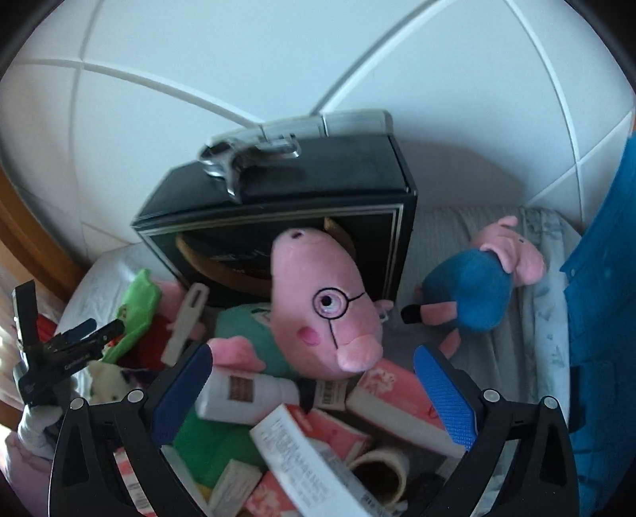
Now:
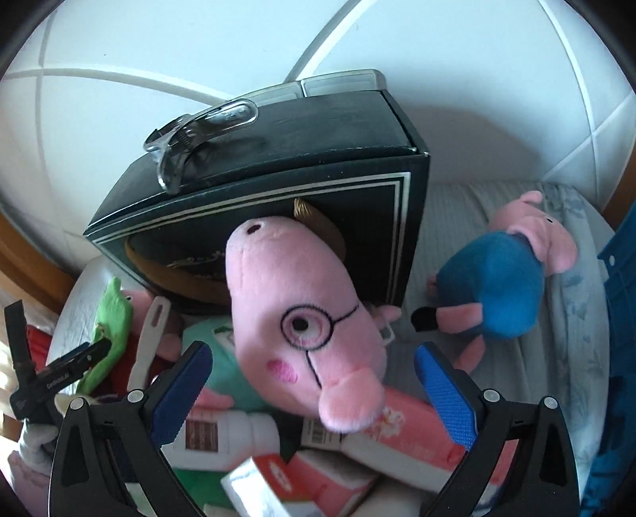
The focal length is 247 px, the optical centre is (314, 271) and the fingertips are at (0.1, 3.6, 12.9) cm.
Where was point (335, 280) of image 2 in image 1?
[351, 274]
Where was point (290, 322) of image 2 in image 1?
[319, 299]
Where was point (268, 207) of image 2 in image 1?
[304, 221]
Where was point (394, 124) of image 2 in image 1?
[396, 167]
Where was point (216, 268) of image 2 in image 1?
[251, 264]
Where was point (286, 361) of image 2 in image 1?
[314, 328]
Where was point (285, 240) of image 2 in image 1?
[320, 245]
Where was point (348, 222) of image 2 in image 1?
[359, 237]
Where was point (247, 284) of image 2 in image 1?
[290, 272]
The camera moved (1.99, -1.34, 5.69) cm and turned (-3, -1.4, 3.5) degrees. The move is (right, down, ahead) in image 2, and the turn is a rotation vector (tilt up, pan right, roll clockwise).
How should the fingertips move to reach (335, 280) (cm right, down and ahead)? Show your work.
Same point in image 1: (351, 274)
Lens distortion: small
Without the rotation = (351, 274) rotated by (3, 1.4, -3.5) degrees = (357, 259)
Shift in x = 357 − 335 = 22 px
Pixels from centre = 357 − 314 = 43 px
Depth = (focal length × move right − pixels from centre × move ahead) / shift = (247 × 1.99 − 43 × 5.69) / 22 = (491.53 − 244.67) / 22 = 246.86 / 22 = 11.2 cm
Right of the camera = (x − centre x) × depth / focal length = (335 − 314) × 11.2 / 247 = 1.0 cm
Down from the camera = (y − centre y) × depth / focal length = (280 − 271) × 11.2 / 247 = 0.4 cm
From the fingertips = (right, down, depth) − fingertips = (1.0, 0.4, 11.2) − (0.1, 3.6, 12.9) = (0.9, -3.2, -1.7) cm
Between the fingers? no
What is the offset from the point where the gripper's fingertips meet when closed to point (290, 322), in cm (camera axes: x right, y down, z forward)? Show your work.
Same point in image 1: (319, 299)
Lens distortion: small
Without the rotation = (319, 299) rotated by (3, 1.4, -3.5) degrees = (326, 285)
Shift in y = 285 − 322 = -37 px
Pixels from centre = 285 − 271 = 14 px
Depth = (focal length × move down − pixels from centre × move ahead) / shift = (247 × (-1.34) − 14 × 5.69) / (-37) = (-330.98 − 79.66) / (-37) = -410.64 / (-37) = 11.1 cm
Right of the camera = (x − centre x) × depth / focal length = (290 − 314) × 11.1 / 247 = -1.1 cm
Down from the camera = (y − centre y) × depth / focal length = (322 − 271) × 11.1 / 247 = 2.3 cm
From the fingertips = (right, down, depth) − fingertips = (-1.1, 2.3, 11.1) − (0.1, 3.6, 12.9) = (-1.2, -1.3, -1.8) cm
Between the fingers? maybe
